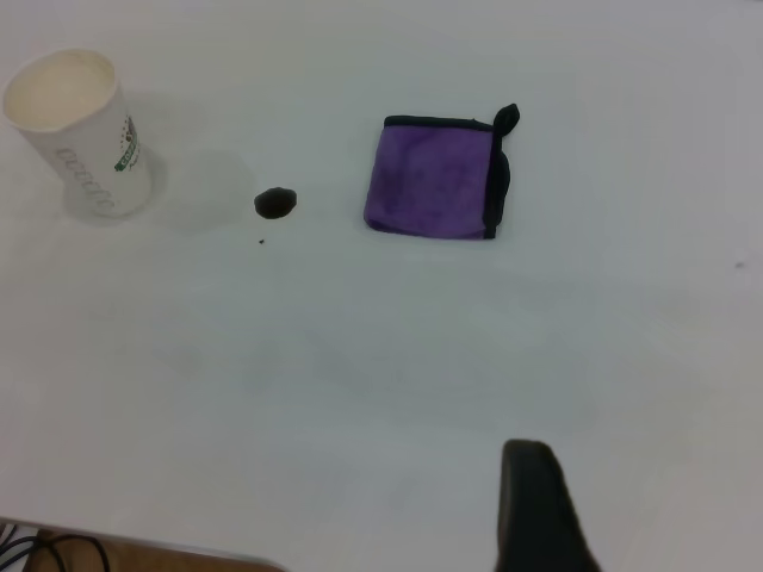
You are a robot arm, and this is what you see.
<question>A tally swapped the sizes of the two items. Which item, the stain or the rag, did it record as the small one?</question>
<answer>the rag</answer>
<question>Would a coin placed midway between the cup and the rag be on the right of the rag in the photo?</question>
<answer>no</answer>
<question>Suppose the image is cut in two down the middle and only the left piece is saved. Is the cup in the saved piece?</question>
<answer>yes</answer>
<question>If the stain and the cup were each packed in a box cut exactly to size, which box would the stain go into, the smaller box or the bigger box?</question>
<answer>the smaller box</answer>
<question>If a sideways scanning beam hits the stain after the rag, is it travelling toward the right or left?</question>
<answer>left</answer>
